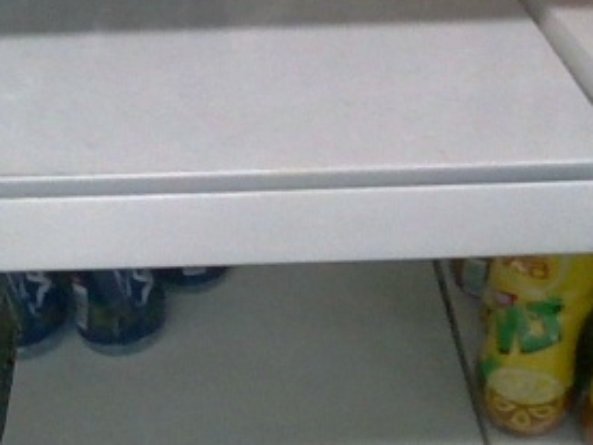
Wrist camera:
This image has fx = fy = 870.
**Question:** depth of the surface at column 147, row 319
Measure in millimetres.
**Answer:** 662 mm.

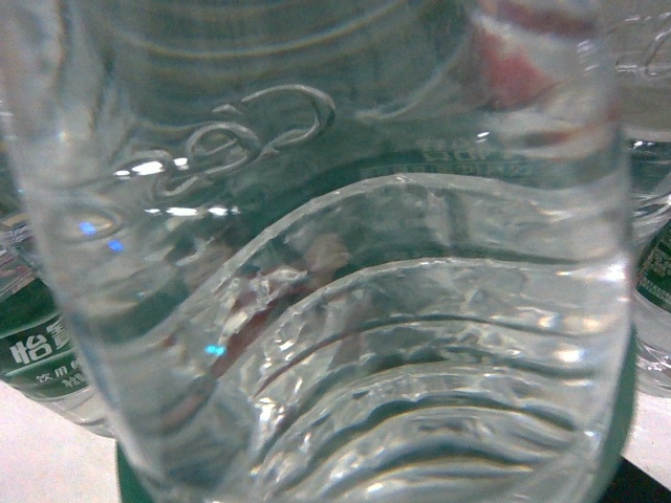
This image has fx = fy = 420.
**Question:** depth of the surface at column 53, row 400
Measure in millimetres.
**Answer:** 166 mm.

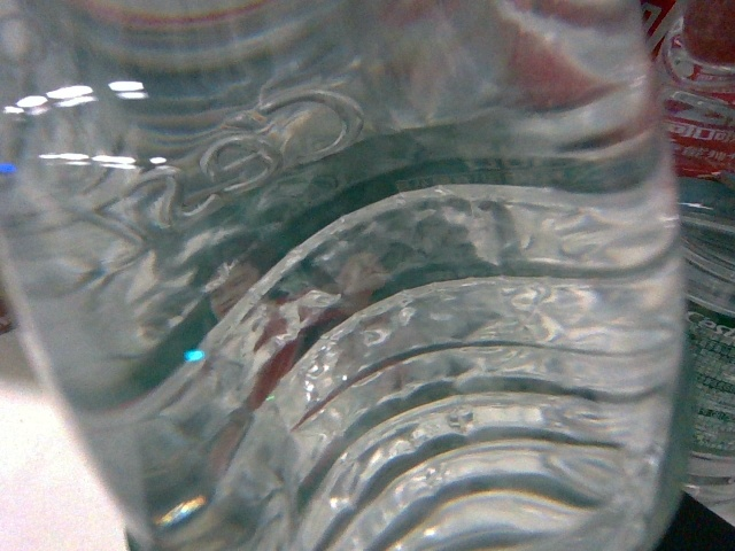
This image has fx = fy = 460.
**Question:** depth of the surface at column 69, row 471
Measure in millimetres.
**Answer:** 232 mm.

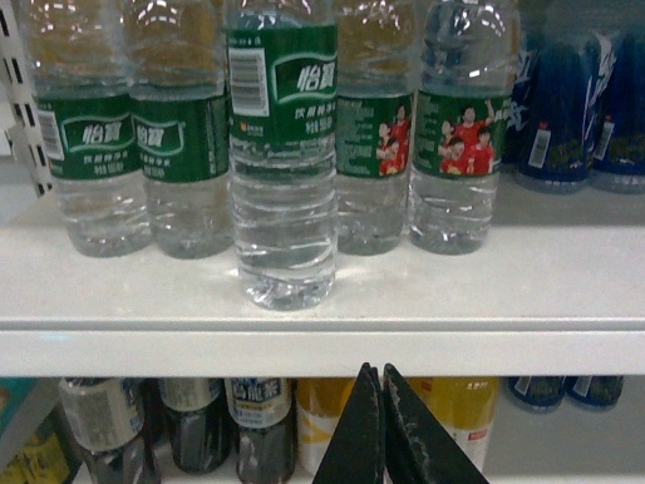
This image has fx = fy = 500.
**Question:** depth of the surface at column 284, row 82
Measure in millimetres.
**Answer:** 243 mm.

